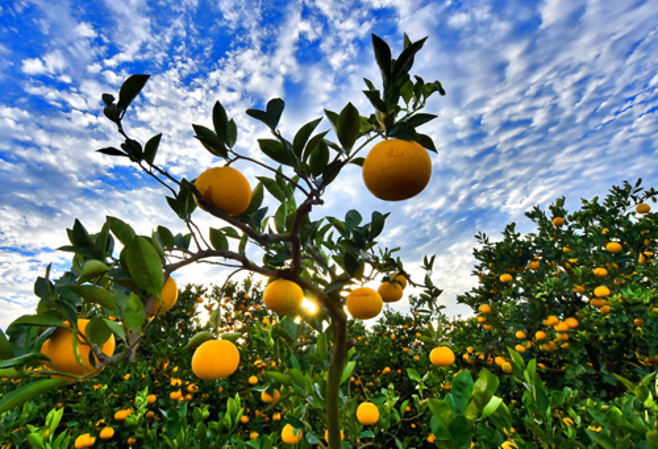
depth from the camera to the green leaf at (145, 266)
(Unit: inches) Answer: Estimated at 14.7in.
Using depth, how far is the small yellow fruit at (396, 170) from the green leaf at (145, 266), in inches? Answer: About 11.6in, straight-line.
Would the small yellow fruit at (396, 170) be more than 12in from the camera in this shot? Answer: yes
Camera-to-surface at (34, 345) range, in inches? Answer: I'd estimate 14.9in.
